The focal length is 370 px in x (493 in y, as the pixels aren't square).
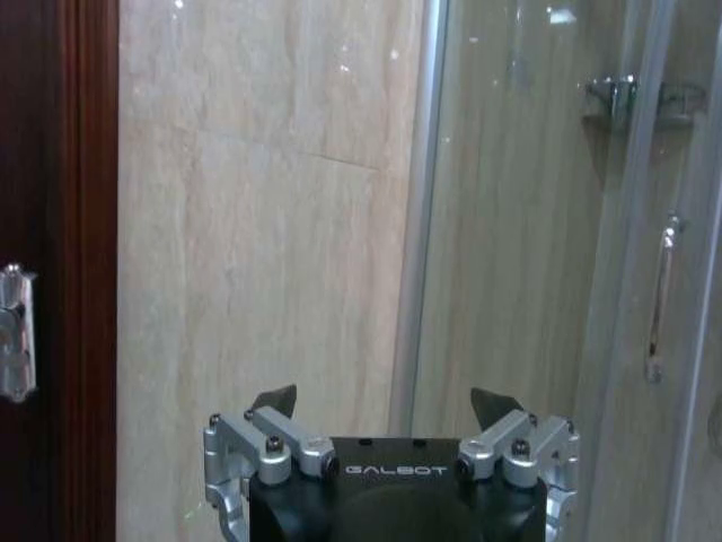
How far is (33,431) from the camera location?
0.546m

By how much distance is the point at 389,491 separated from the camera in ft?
0.386

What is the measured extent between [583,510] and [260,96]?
2.139 feet

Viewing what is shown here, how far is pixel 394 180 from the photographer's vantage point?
745 mm

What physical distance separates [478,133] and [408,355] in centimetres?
35.2

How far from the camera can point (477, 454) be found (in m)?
0.124

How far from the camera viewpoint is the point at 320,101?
0.639 metres

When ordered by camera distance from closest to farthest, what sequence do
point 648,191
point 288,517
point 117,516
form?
1. point 288,517
2. point 648,191
3. point 117,516

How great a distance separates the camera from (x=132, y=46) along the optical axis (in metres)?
0.485

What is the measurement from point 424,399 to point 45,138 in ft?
2.250

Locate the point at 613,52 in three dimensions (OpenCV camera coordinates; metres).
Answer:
(0.330, -0.223, 0.497)

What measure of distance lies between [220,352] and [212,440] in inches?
18.82

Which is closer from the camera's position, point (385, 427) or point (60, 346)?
point (60, 346)

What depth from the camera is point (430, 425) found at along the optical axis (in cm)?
74.3

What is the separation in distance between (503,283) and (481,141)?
0.199 meters

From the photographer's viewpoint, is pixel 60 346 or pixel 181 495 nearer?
pixel 60 346

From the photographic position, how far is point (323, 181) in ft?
2.161

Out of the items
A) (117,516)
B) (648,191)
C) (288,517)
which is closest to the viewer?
(288,517)

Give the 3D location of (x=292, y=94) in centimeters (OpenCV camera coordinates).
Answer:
(-12.3, -22.2, 61.1)

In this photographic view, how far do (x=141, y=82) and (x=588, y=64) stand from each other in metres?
0.617

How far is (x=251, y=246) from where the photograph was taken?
1.971 ft

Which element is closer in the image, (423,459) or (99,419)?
(423,459)

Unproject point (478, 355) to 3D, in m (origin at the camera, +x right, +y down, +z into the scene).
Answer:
(0.198, 0.108, 0.659)
